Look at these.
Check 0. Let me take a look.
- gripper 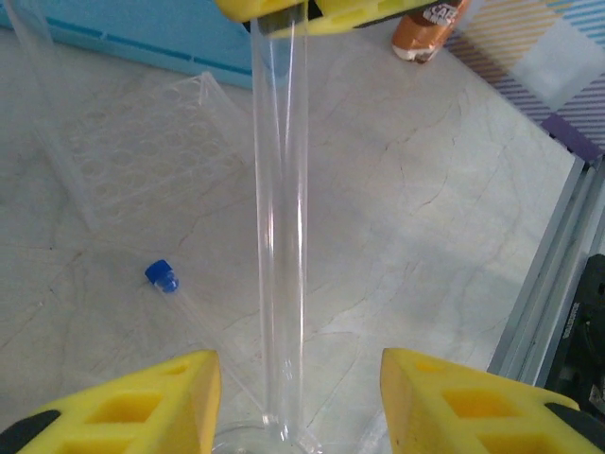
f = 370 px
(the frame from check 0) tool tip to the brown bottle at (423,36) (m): 0.430
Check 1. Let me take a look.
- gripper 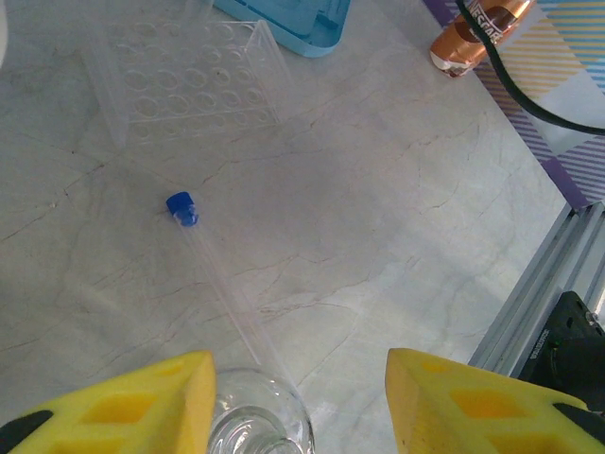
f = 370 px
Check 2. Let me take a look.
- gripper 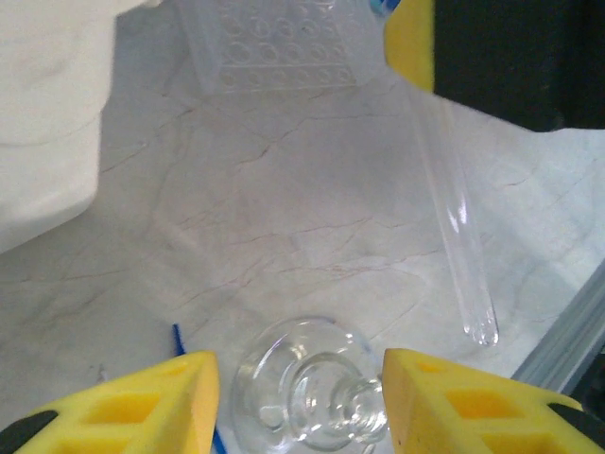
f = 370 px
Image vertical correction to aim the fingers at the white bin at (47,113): up
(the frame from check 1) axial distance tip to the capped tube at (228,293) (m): 0.129
